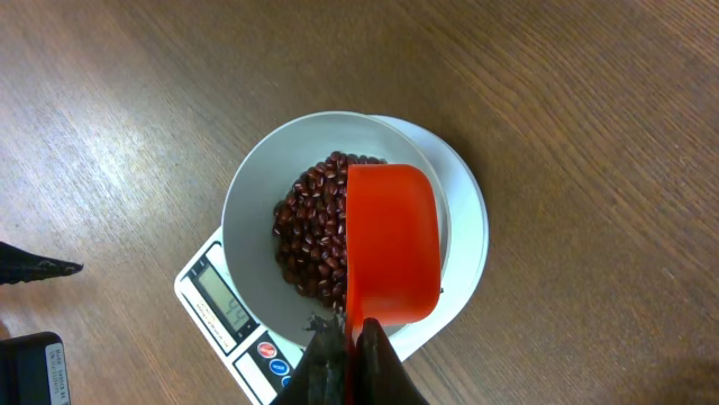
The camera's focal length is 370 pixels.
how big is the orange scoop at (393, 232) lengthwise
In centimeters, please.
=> Best guess, 5.0 centimeters.
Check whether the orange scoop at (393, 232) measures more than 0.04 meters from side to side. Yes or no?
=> No.
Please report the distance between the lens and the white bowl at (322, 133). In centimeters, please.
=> 20.4 centimeters, roughly.
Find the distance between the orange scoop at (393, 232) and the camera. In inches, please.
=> Roughly 4.3 inches from the viewpoint.
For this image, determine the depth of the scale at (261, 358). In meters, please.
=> Roughly 0.260 meters from the viewpoint.
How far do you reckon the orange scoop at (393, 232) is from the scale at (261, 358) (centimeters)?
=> It's about 20.0 centimeters.
